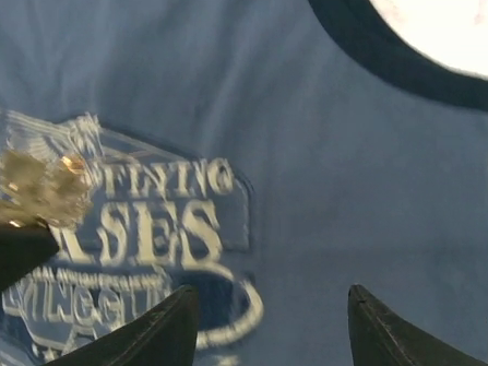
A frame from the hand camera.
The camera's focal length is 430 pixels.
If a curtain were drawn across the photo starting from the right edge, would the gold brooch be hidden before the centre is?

No

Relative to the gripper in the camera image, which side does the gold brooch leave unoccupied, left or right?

Right

